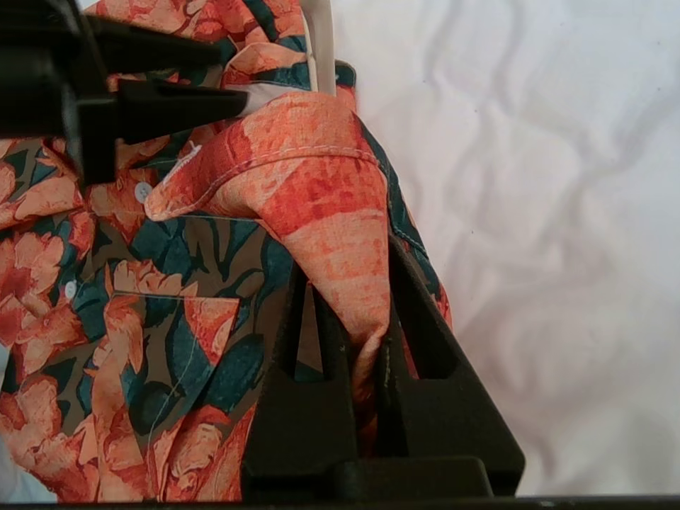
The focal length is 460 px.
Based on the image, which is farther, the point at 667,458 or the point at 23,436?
the point at 23,436

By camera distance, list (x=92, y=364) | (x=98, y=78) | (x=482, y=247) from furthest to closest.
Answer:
(x=92, y=364), (x=482, y=247), (x=98, y=78)

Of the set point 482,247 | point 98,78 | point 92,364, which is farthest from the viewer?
point 92,364

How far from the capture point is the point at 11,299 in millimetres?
337

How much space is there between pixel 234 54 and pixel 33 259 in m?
0.230

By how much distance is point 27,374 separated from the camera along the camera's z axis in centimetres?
30.1

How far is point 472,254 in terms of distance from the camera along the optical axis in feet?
0.797

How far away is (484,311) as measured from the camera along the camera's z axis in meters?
0.233

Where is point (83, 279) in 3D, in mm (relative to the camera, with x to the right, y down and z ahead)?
(-187, 18, 316)

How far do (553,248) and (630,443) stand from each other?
9.1cm

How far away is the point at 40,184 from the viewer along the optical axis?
36.0 cm

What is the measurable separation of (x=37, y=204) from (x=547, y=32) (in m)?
0.388

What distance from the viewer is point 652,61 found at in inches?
9.53

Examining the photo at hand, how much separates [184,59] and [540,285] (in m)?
0.240

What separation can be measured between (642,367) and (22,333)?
0.377m

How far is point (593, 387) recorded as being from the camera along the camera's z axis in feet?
0.686

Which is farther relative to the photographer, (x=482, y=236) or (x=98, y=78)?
(x=482, y=236)

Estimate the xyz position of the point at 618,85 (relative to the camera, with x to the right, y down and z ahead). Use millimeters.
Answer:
(145, -89, 244)

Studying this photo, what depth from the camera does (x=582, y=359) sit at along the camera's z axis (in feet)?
0.701

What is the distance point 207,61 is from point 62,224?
0.186 meters

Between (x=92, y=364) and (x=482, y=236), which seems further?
(x=92, y=364)

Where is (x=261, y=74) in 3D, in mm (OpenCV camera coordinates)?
(-52, -119, 296)

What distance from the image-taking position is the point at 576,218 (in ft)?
0.760
